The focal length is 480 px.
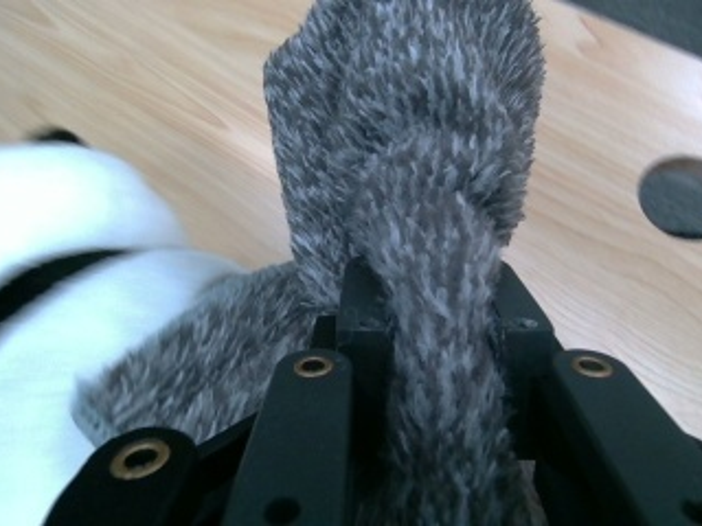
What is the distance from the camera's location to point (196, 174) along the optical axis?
0.297m

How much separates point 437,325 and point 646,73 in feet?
0.901

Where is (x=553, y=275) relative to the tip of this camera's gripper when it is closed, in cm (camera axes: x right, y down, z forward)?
(8.7, 0.0, 12.5)

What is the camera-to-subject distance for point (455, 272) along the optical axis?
7.8 centimetres

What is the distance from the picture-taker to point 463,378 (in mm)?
72

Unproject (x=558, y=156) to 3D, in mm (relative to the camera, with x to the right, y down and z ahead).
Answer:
(116, -59, 257)

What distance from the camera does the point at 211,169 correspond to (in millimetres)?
296

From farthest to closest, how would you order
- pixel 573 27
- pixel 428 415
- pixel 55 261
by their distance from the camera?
pixel 573 27 → pixel 55 261 → pixel 428 415

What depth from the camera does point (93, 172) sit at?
19.5 centimetres

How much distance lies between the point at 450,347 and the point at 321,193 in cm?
5.5

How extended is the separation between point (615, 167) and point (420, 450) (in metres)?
0.237

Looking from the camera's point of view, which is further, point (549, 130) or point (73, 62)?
point (73, 62)

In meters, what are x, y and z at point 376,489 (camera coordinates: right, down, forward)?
(0.004, 0.036, 0.075)

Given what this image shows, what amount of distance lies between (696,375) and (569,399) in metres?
0.199

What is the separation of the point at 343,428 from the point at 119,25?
38.7 cm

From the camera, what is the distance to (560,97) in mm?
269

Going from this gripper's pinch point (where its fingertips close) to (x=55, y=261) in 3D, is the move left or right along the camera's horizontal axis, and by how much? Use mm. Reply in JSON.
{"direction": "left", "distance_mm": 117}

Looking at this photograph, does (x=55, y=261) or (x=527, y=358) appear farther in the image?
(x=55, y=261)

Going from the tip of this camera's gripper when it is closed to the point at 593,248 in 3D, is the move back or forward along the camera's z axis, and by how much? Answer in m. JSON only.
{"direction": "forward", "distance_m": 0.126}

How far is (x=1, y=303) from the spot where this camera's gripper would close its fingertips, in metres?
0.128

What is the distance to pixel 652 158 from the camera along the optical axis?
0.810ft

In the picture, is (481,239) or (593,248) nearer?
(481,239)

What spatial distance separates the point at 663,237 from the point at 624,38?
130mm

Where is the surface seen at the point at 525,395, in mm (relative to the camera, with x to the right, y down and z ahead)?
(28, 21, 74)

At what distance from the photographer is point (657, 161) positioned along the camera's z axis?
246 millimetres

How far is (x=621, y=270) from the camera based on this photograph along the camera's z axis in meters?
0.231

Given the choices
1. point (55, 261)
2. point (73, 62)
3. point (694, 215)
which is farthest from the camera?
point (73, 62)
